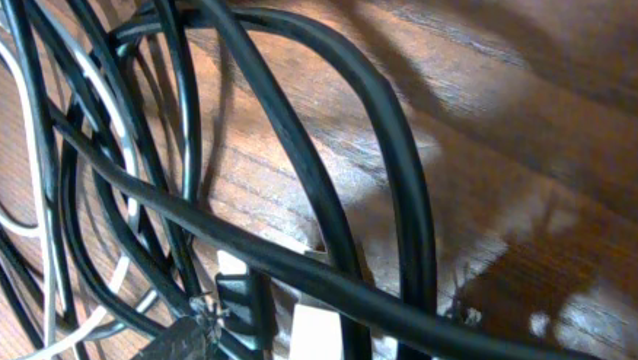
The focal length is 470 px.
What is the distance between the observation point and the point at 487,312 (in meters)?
0.090

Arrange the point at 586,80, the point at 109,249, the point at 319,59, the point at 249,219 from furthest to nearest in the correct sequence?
the point at 109,249
the point at 249,219
the point at 319,59
the point at 586,80

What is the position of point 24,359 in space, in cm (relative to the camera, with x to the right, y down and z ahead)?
(-14.2, 8.6, 22.3)

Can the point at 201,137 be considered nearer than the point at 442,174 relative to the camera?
No

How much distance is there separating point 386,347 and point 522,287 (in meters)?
0.034

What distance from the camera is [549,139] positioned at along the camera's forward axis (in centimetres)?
7.7

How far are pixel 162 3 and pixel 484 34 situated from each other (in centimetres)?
7.2

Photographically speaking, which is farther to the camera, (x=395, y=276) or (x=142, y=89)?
(x=142, y=89)

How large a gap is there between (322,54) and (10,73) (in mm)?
141

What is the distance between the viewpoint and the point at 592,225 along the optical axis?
0.251 feet

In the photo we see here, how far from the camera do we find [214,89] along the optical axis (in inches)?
4.60

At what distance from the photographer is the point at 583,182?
0.249 ft

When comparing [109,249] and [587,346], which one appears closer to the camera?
[587,346]

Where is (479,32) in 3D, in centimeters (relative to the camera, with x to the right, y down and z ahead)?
(2.7, -2.5, 7.9)

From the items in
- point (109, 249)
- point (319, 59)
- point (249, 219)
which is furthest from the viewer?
point (109, 249)

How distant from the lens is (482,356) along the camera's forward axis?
6.2 cm

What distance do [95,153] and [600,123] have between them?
0.114m

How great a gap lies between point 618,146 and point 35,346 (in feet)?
0.818

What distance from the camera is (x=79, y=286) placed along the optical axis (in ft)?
0.593

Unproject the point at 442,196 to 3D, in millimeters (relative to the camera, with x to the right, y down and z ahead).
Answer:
(23, 3, 90)

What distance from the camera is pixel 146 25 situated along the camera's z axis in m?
0.117

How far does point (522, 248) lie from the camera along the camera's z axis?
3.30 inches
